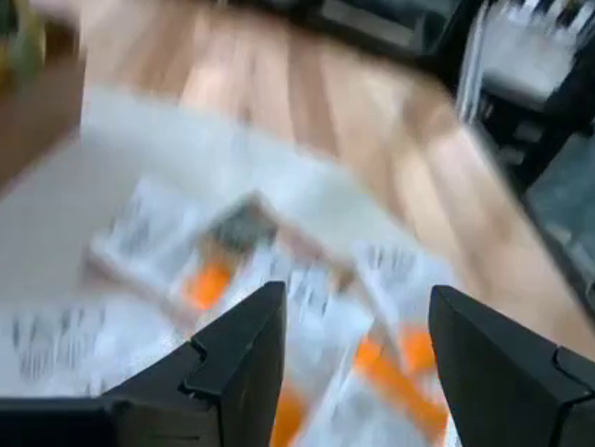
(1) how far do the fingers have to go forward to get to the packets at (252, 272)
Reply in plain English.
Solution: Approx. 4.5 inches.
(2) side-to-side offset of the packets at (252, 272) from fingertips
Reply in plain English.
Solution: That's 1.9 inches left.
